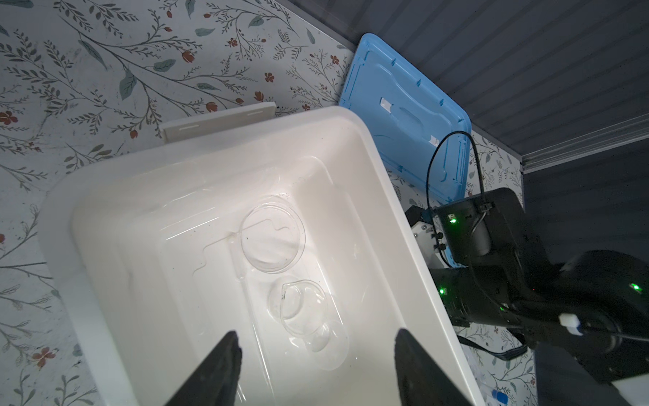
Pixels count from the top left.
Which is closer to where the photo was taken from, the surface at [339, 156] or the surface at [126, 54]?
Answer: surface at [339, 156]
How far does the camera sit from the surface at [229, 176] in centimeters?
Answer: 22.8
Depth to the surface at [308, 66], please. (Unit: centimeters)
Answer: 43.9
